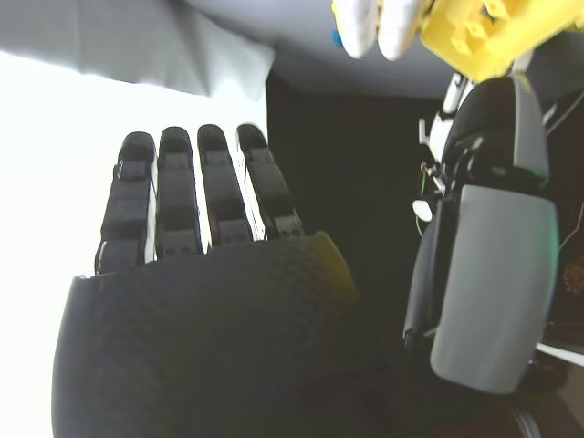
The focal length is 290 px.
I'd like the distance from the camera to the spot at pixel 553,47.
397 mm
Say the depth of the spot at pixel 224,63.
466 mm
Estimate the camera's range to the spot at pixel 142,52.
347 mm
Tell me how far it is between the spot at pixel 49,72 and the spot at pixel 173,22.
185 mm
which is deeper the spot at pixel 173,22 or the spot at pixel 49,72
the spot at pixel 173,22
